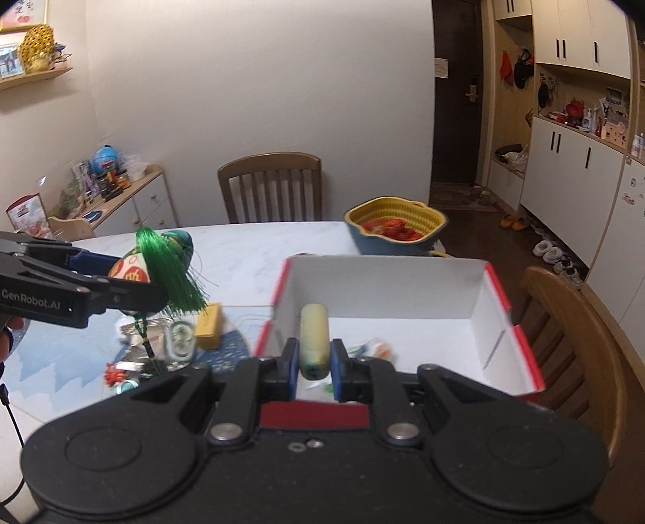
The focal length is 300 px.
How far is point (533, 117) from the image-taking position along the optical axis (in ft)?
5.507

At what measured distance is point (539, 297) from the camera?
483 mm

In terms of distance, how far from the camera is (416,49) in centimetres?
95.5

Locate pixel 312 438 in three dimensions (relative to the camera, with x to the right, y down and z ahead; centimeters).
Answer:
(-0.1, 3.4, 5.6)

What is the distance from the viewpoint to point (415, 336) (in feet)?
1.349

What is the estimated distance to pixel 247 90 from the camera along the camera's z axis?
108.7 centimetres

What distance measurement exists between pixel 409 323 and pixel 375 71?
1.114 meters

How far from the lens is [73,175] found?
3.074ft

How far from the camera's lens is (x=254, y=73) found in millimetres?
1045

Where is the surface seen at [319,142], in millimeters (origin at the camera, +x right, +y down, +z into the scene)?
(12, -587, 1232)

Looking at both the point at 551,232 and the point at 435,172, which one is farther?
the point at 435,172

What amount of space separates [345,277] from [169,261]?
0.273 metres

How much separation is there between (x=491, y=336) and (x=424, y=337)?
10.1cm

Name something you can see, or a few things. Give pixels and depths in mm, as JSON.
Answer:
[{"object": "red box", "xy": [500, 298], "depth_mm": 315}]

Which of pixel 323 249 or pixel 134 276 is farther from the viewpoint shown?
pixel 323 249

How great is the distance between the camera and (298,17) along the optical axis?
2.928ft

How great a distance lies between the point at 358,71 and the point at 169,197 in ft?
3.523

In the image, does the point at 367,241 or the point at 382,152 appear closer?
the point at 367,241
